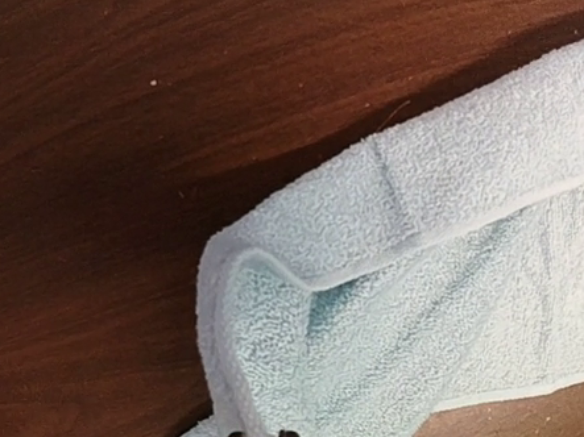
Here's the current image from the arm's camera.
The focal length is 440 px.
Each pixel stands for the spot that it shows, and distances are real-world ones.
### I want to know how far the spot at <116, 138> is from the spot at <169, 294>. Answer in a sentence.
distance from the spot at <116, 138> to the spot at <169, 294> is roughly 3.1 inches

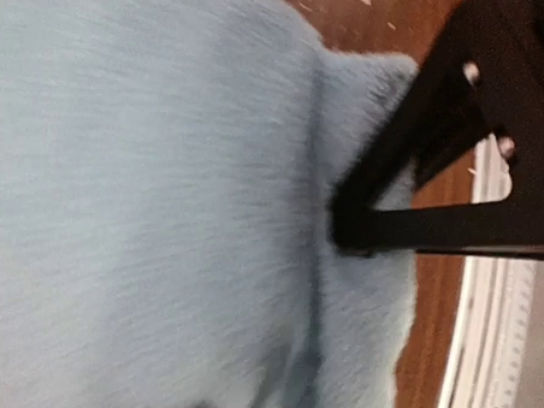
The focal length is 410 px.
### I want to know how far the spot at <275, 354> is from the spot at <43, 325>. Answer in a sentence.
distance from the spot at <275, 354> to the spot at <43, 325> is roughly 2.7 inches

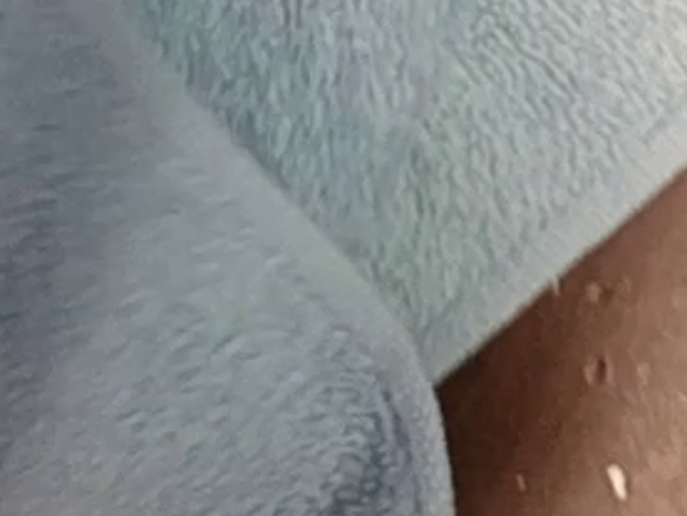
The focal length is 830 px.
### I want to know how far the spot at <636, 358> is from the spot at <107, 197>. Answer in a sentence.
distance from the spot at <636, 358> to the spot at <107, 197> is roughly 3.2 inches

